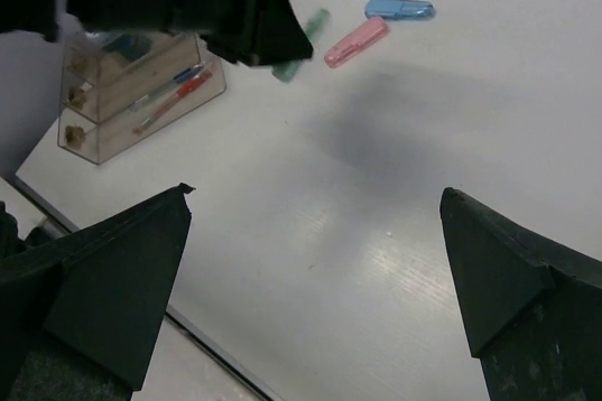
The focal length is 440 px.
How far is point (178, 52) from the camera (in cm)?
66.9
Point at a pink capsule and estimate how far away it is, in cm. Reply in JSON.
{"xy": [373, 28], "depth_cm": 52.4}
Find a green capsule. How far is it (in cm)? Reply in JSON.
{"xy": [284, 72], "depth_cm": 42.0}
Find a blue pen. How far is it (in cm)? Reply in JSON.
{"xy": [389, 8], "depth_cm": 52.7}
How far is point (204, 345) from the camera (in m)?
0.43
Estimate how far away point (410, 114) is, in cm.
46.1
